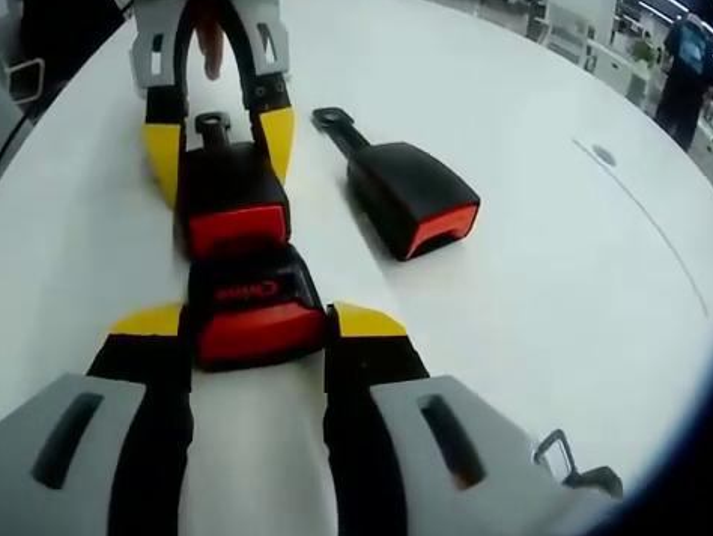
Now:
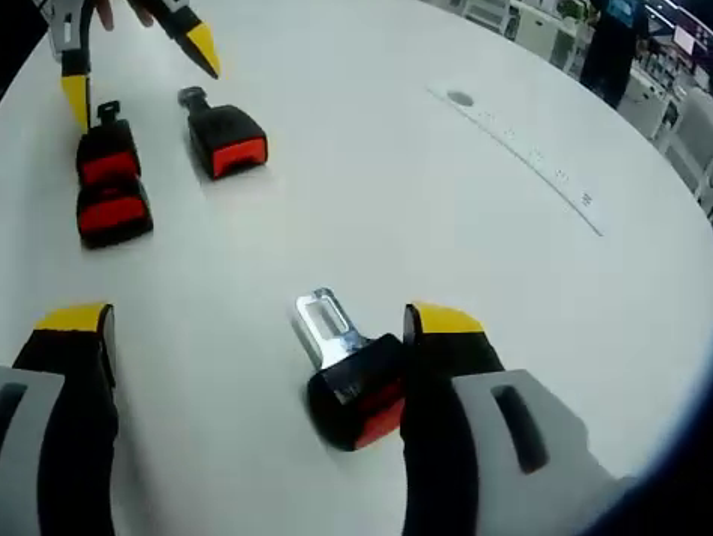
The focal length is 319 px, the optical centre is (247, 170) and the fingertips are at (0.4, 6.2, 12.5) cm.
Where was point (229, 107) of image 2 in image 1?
[411, 149]
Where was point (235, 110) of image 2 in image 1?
[427, 157]
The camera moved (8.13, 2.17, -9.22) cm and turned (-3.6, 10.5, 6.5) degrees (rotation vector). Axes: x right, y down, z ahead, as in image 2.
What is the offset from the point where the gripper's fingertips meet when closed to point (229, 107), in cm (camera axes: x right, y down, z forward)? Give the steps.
Match in image 1: (411, 149)
Lens distortion: too large to triangulate
Depth ≈ 28.1 cm
Right of the camera = (x - centre x) · depth / focal length = (229 - 247) · 28.1 / 319 = -1.6 cm
Down from the camera = (y - centre y) · depth / focal length = (107 - 170) · 28.1 / 319 = -5.5 cm
From the fingertips = (right, down, depth) - fingertips = (-1.6, -5.5, 28.1) - (0.4, 6.2, 12.5) = (-2.0, -11.7, 15.6) cm
Would the fingertips close on that exact spot? no
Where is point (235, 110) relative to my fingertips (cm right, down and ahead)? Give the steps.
Match in image 1: (427, 157)
Lens distortion: too large to triangulate
Depth ≈ 27.3 cm
Right of the camera = (x - centre x) · depth / focal length = (235 - 247) · 27.3 / 319 = -1.0 cm
Down from the camera = (y - centre y) · depth / focal length = (110 - 170) · 27.3 / 319 = -5.1 cm
From the fingertips = (right, down, depth) - fingertips = (-1.0, -5.1, 27.3) - (0.4, 6.2, 12.5) = (-1.4, -11.3, 14.8) cm
Would the fingertips close on that exact spot? no
